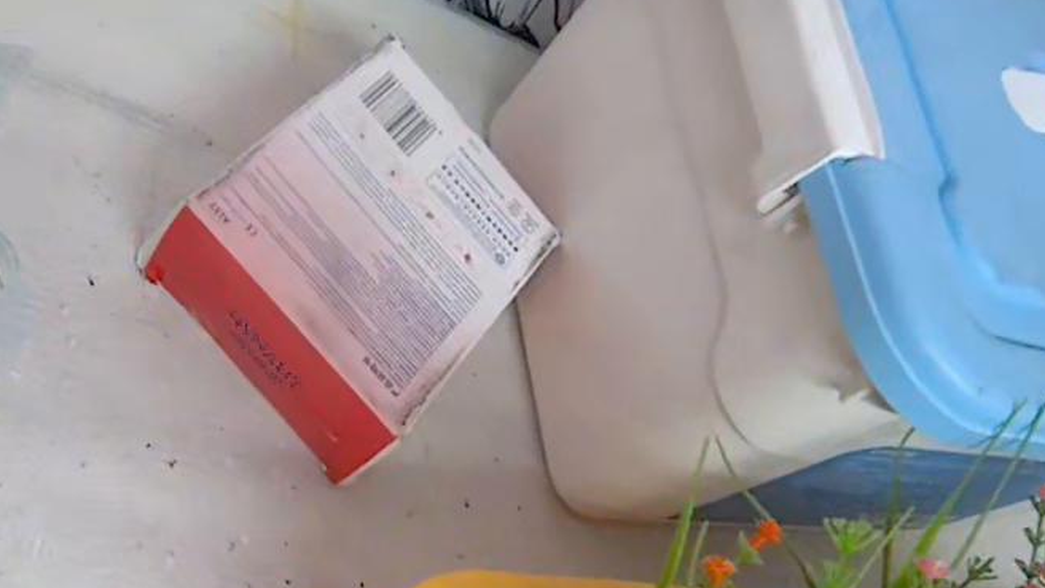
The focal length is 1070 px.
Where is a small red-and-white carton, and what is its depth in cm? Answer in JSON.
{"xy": [356, 254], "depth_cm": 38.0}
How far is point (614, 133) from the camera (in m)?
0.41
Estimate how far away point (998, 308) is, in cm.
31.5
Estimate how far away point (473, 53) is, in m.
0.52
